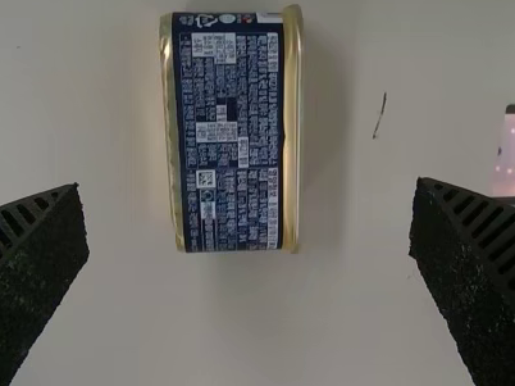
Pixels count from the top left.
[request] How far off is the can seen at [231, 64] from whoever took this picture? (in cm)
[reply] 17.9 cm.
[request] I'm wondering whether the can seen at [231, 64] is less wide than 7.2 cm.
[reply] Yes.
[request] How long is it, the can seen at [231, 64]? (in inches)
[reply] 3.5 in.
